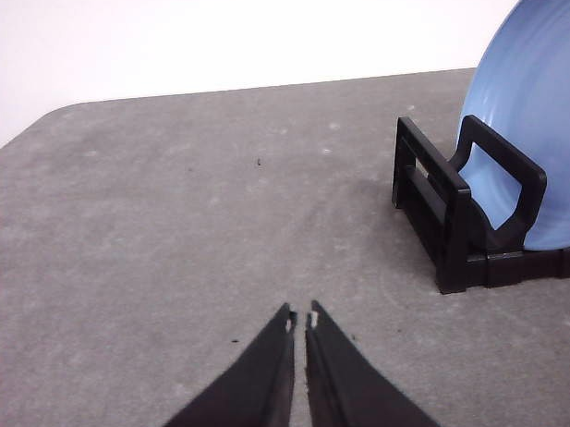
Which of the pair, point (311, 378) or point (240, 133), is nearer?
point (311, 378)

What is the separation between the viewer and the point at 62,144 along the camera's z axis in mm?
574

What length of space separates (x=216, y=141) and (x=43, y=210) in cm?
20.4

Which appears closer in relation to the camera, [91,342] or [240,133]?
[91,342]

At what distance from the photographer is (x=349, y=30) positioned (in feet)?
2.130

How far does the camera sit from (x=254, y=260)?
0.326m

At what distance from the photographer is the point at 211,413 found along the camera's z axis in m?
0.072

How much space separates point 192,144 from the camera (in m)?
0.531

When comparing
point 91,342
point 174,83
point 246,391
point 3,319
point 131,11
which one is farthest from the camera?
point 174,83

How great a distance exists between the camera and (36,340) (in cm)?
27.8

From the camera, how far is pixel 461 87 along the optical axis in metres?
0.615

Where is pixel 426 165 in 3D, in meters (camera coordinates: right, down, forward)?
(0.096, -0.033, 0.284)

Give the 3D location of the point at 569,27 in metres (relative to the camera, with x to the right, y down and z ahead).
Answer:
(0.210, -0.138, 0.303)

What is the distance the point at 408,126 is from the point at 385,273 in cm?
11.4

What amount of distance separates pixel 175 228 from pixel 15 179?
0.802 feet

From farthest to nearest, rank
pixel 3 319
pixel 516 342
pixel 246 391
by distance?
1. pixel 3 319
2. pixel 516 342
3. pixel 246 391

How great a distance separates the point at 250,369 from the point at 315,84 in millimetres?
662

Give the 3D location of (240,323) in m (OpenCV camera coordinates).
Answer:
(-0.029, 0.071, 0.272)

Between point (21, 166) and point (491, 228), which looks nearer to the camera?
point (491, 228)

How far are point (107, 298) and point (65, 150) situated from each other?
0.327 meters

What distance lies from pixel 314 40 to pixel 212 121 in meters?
0.213

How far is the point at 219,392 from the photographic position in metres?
0.079

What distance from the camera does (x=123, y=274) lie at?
1.070 feet
